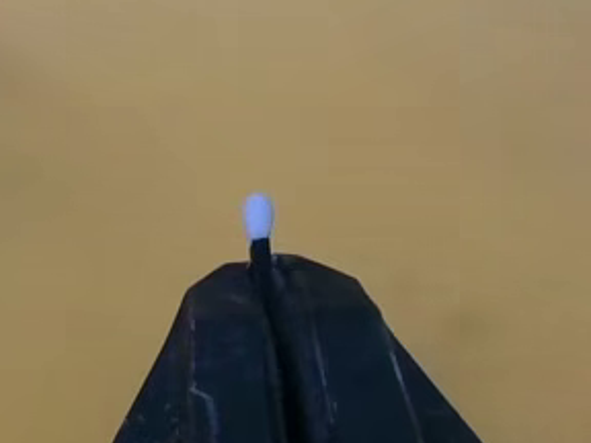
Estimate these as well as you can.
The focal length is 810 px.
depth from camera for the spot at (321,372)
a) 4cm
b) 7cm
b) 7cm

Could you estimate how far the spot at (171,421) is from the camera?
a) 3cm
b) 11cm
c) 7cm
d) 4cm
c) 7cm

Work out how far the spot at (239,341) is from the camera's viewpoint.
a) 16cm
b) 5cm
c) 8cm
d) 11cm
c) 8cm

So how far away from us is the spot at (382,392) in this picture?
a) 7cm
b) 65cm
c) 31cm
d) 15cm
a) 7cm

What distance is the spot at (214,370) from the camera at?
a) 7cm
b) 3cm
a) 7cm

